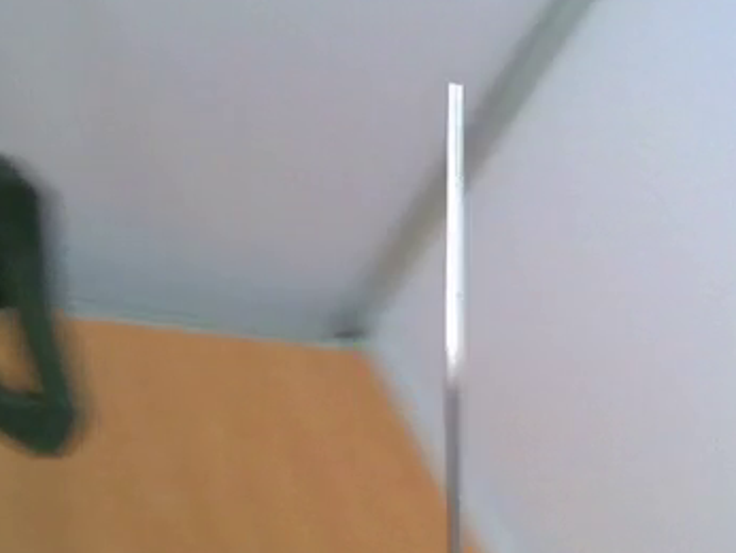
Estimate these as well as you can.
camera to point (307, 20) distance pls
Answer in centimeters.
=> The camera is 75.5 cm from point (307, 20).
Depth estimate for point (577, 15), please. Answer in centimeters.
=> Approximately 83.0 cm.
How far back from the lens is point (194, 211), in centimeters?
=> Maybe 85.0 cm.
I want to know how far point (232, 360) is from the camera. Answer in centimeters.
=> Estimated at 83.5 cm.
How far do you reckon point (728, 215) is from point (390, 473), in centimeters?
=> The distance is about 40.0 cm.
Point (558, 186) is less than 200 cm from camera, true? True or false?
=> true
